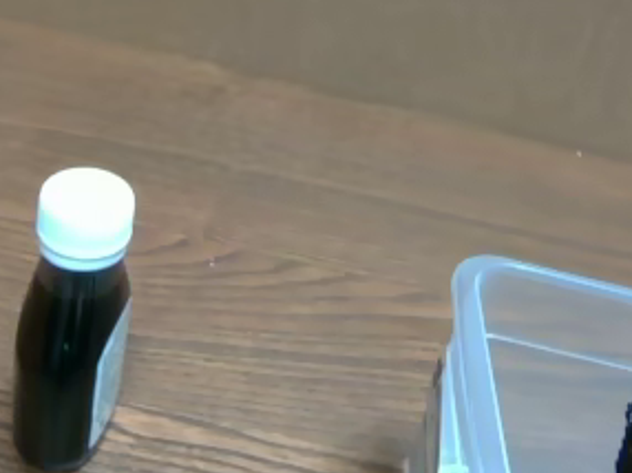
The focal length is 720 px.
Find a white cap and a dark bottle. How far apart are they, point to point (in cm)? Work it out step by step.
White cap: at (85, 197), depth ≈ 22.3 cm
Dark bottle: at (76, 319), depth ≈ 22.8 cm
Gap in the image plane ≈ 3.9 cm
Depth gap = 22.8 − 22.3 = 0.5 cm
Total distance = √(gap in the image plane² + depth gap²) = √(3.9² + 0.5²) = 3.9 cm
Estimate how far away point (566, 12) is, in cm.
56.7
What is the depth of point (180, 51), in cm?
60.6
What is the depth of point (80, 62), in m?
0.559
